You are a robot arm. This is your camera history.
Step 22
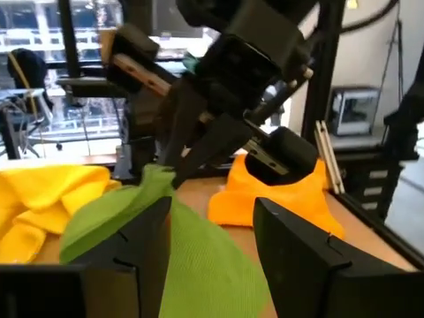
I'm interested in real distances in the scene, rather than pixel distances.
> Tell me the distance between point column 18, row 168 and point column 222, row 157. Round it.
I get 16 inches.
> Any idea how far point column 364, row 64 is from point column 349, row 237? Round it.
About 129 inches apart.
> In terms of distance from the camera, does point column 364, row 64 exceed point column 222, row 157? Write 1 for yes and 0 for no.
1
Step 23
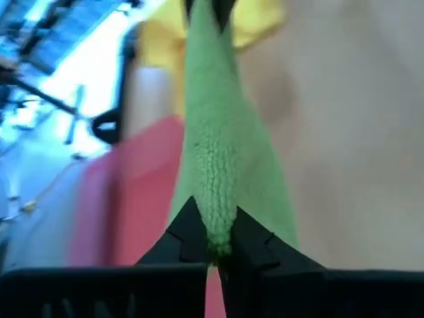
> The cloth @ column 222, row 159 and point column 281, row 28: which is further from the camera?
The farther one is point column 281, row 28.
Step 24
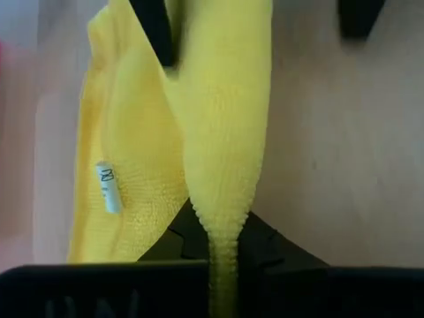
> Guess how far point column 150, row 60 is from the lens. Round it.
5 inches, roughly.
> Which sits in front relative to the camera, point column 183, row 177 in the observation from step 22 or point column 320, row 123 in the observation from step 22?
Point column 183, row 177 in the observation from step 22.
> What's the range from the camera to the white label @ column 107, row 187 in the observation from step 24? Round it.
Maybe 5 inches.
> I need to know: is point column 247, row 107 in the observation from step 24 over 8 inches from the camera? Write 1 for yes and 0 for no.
0
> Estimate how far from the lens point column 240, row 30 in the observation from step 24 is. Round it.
Roughly 4 inches from the viewpoint.
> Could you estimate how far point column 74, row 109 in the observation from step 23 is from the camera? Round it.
Depth: 113 inches.
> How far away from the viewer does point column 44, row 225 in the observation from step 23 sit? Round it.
The camera is 93 inches from point column 44, row 225 in the observation from step 23.
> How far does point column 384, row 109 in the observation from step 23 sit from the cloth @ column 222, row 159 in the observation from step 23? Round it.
About 8 inches.
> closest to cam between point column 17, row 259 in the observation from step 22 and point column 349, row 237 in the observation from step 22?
Should be point column 17, row 259 in the observation from step 22.
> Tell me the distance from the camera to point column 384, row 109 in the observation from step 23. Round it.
Maybe 10 inches.
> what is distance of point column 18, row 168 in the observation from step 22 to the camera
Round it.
17 inches.
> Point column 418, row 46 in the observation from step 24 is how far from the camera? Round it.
Estimated at 4 inches.
